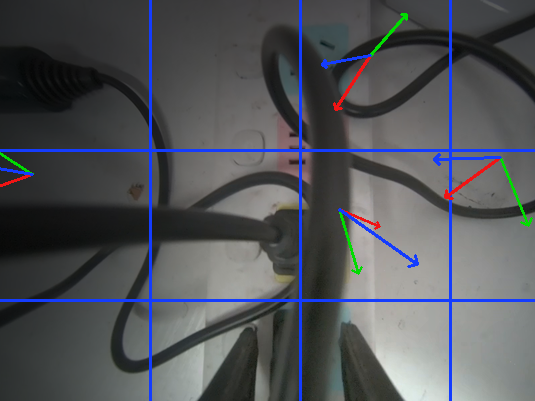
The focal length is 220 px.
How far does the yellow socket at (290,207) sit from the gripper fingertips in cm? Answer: 5.2
